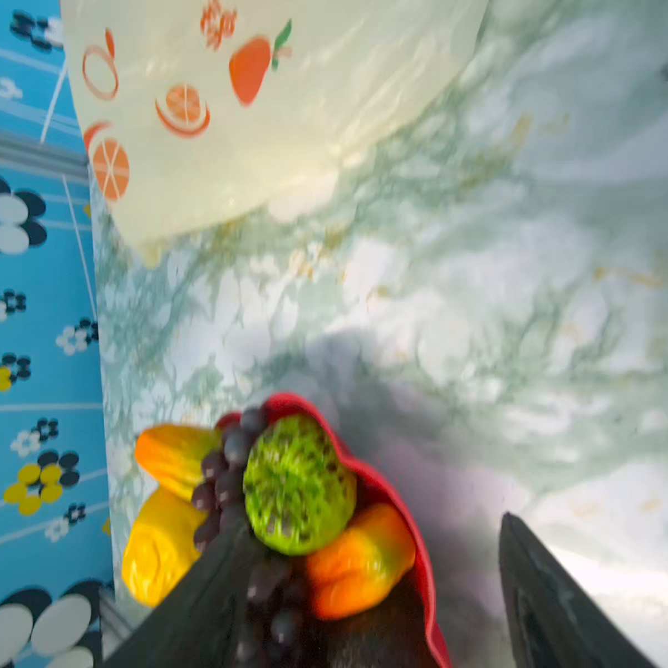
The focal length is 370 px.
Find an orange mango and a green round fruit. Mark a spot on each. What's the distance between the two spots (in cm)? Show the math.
Orange mango: at (355, 571), depth ≈ 20.6 cm
Green round fruit: at (299, 488), depth ≈ 20.2 cm
Difference in the image plane ≈ 5.4 cm
Depth difference = 20.6 − 20.2 = 0.4 cm
Straight-line distance = √(difference in the image plane² + depth difference²) = √(5.4² + 0.4²) = 5.4 cm
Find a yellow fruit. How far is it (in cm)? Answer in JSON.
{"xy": [162, 555], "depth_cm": 24.6}
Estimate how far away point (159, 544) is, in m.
0.25
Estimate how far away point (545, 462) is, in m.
0.18
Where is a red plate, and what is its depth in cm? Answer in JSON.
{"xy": [284, 404], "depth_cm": 23.5}
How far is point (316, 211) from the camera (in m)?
0.29
